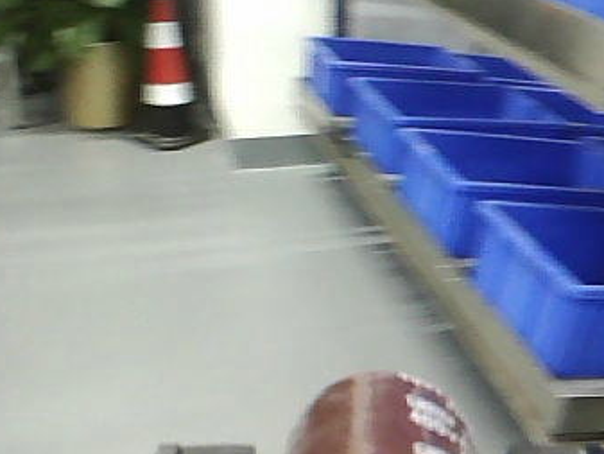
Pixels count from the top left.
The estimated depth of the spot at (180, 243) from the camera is 258.4 cm.
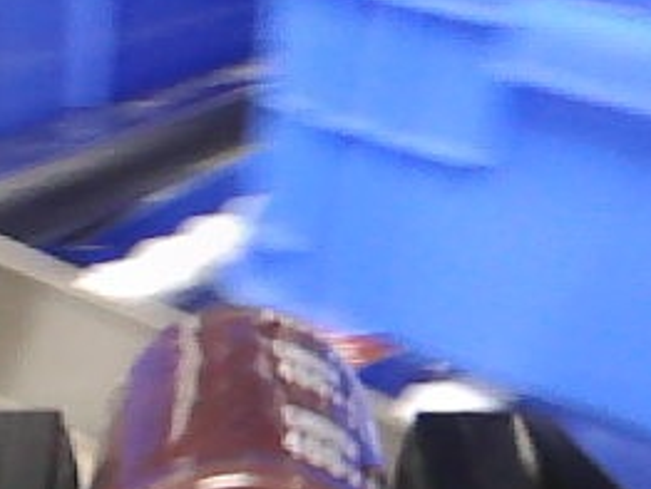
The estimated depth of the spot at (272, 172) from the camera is 45.6 cm.
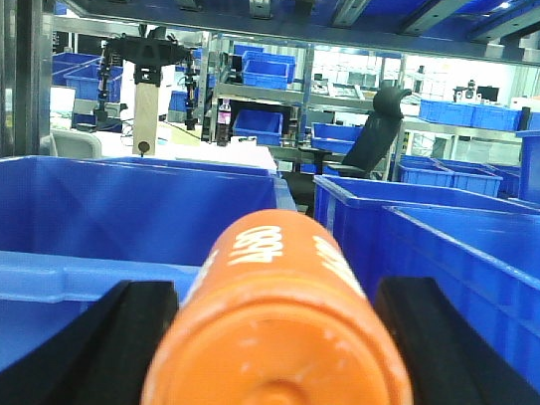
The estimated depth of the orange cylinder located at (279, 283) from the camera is 8.8 cm.
